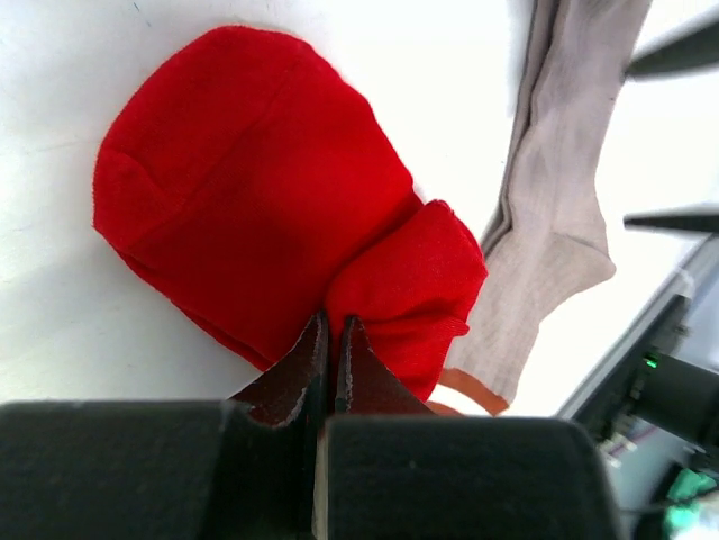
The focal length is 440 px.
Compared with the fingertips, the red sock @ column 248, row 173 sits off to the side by 2.5 centimeters to the left.
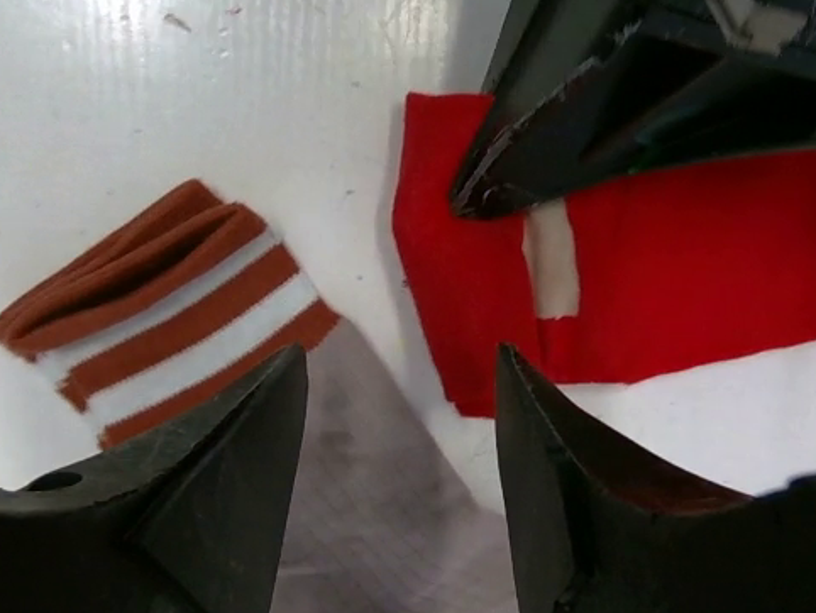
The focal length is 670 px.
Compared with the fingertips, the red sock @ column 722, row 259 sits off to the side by 9.8 centimeters to the right.
